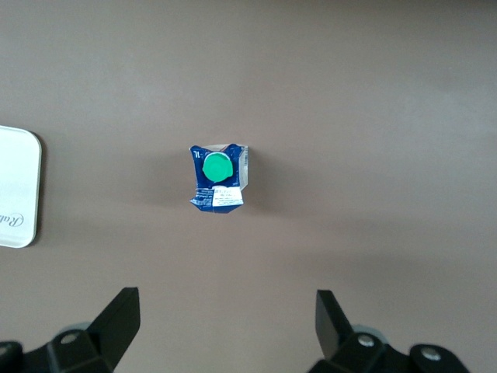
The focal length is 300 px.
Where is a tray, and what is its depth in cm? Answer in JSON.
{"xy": [15, 187], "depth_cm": 54.3}
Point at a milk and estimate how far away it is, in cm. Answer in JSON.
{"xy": [218, 177], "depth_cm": 33.8}
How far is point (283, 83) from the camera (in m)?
0.517
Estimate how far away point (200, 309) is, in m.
0.580
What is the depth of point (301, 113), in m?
0.523
